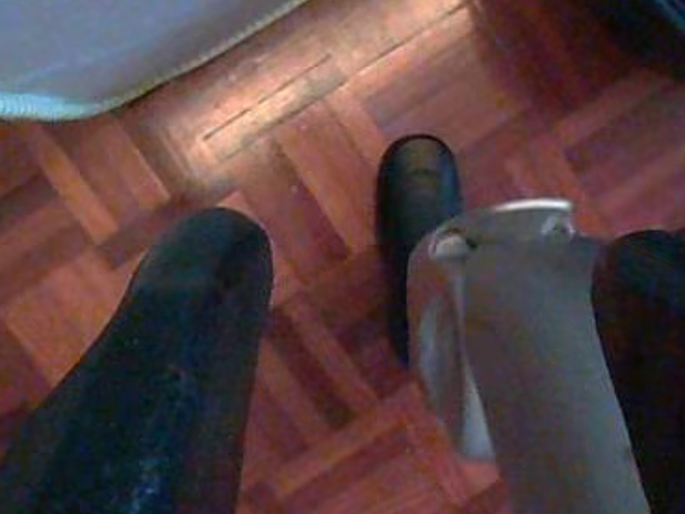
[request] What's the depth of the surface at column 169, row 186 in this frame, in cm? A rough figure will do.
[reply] 59 centimetres
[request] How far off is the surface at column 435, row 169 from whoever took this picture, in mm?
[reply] 581 millimetres
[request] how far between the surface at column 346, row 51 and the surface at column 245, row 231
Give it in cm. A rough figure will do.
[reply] 51 centimetres
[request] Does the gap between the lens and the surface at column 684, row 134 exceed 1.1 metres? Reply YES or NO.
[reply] NO
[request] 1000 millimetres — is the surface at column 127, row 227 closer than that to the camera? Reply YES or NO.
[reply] YES
